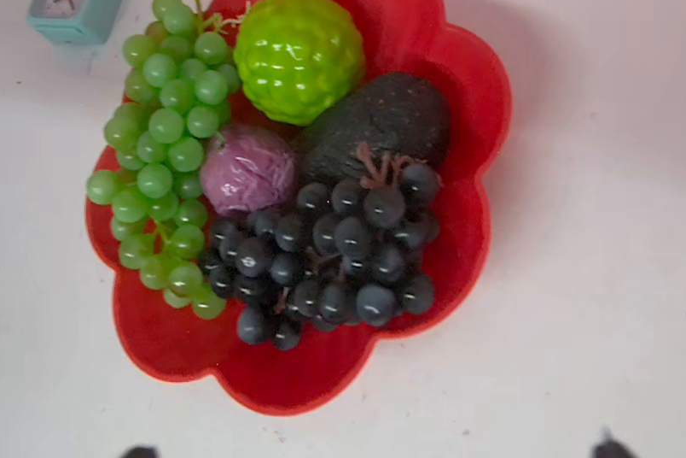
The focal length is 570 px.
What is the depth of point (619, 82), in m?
0.336
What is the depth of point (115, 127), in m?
0.338
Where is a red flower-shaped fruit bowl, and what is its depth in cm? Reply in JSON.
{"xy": [183, 348], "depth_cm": 31.0}
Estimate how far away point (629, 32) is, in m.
0.345
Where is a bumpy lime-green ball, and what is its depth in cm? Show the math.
Location: (297, 38)
Opposite edges: (244, 92), (347, 12)
Size in the image = √((347 - 244)² + (92 - 12)²) = 130 px
Physical size ≈ 7.6 cm
Depth = focal length · physical size / size in the image = 570 · 7.6 / 130 = 33.3 cm
